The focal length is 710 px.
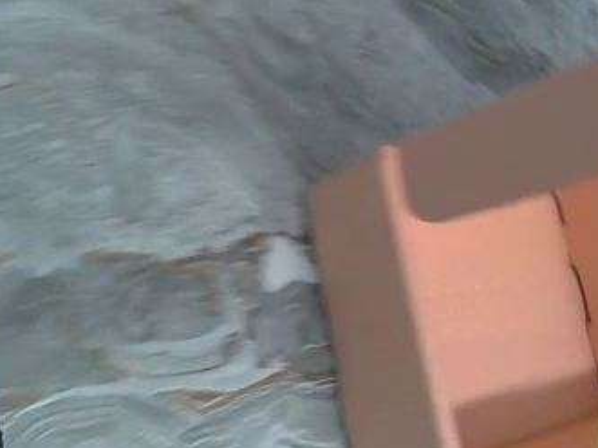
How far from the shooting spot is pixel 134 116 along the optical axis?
21.4 cm

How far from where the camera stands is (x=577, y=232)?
324mm

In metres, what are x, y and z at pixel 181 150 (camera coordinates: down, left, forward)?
(-0.023, 0.037, 0.221)

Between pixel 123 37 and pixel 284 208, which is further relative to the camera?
pixel 284 208

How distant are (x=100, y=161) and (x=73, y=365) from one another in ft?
0.190

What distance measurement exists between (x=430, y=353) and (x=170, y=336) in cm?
7.4

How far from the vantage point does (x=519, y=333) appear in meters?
0.291

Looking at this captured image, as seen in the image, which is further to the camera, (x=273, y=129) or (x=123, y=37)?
(x=273, y=129)

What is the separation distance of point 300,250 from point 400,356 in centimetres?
5.1

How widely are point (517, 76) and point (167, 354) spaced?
0.227 meters

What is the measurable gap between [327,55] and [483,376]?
13.5cm

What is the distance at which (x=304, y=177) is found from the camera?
24.8 cm

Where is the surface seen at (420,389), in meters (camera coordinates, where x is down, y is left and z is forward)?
(0.046, -0.034, 0.204)

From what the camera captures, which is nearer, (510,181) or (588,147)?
(588,147)

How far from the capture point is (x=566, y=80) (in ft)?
0.531

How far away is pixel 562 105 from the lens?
0.162 meters

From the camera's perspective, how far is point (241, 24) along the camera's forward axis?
0.247m

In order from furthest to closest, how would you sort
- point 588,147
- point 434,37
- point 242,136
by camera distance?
point 434,37 > point 242,136 > point 588,147

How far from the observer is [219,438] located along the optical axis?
20.7cm

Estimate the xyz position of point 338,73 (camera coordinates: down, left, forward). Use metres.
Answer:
(-0.058, -0.015, 0.270)

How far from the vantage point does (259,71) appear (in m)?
0.247

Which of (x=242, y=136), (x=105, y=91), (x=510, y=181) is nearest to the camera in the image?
(x=510, y=181)
